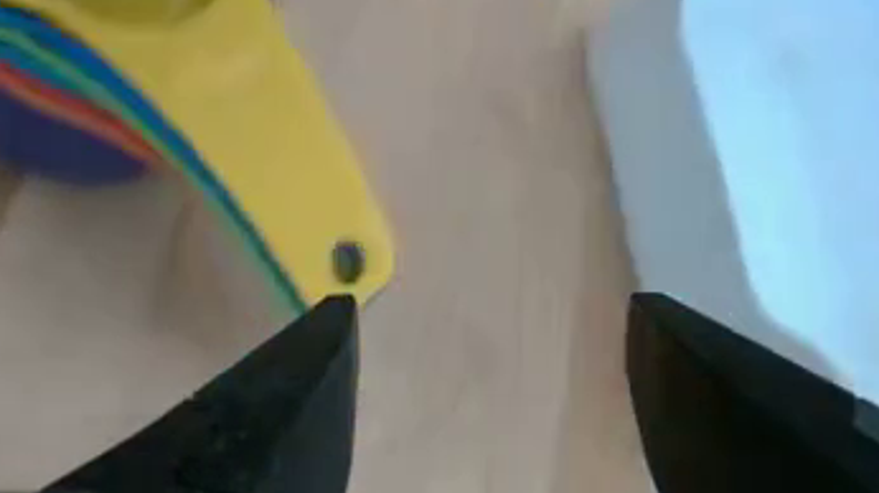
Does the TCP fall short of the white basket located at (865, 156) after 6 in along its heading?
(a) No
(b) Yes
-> b
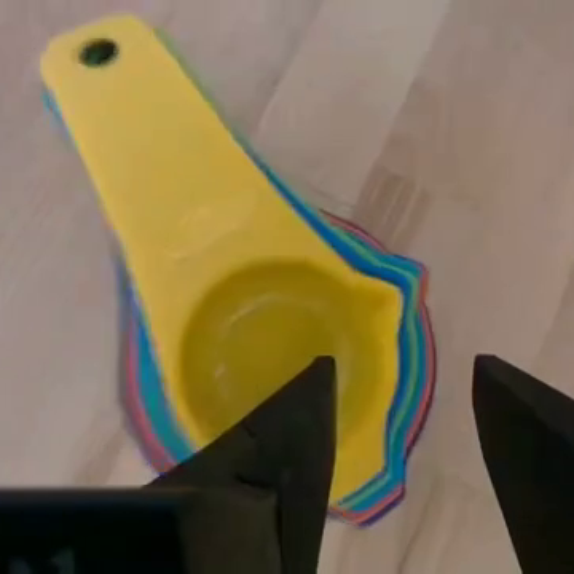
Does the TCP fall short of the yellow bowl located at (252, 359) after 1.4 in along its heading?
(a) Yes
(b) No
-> b
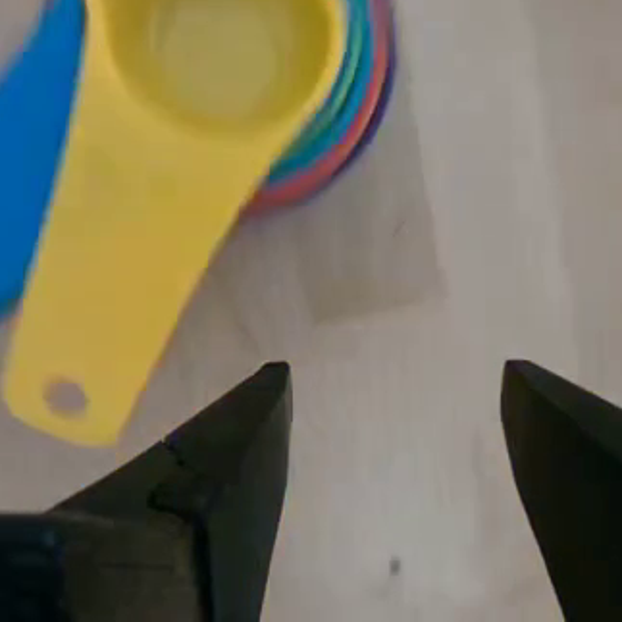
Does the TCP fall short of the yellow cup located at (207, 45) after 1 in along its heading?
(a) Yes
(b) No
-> a
